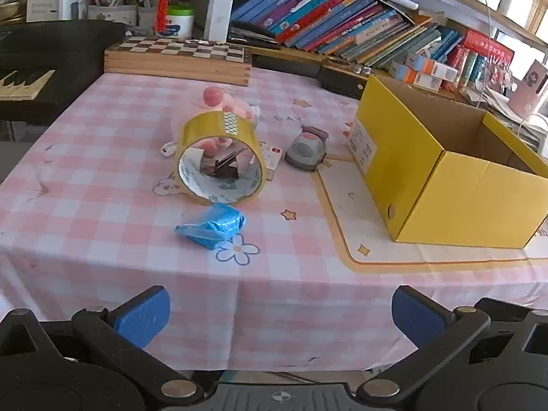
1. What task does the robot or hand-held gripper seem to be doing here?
picking up items from a table
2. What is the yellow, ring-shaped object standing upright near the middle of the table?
a roll of tape
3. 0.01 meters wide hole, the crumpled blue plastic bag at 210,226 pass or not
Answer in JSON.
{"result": false}
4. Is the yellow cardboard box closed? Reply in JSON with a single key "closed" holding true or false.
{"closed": false}
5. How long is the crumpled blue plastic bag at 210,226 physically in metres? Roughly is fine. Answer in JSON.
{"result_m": 0.05}
